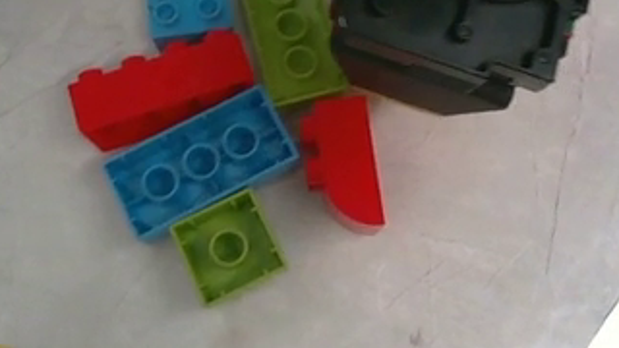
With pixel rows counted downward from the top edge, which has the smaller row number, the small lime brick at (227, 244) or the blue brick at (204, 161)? the blue brick
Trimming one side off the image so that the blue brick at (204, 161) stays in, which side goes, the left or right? right
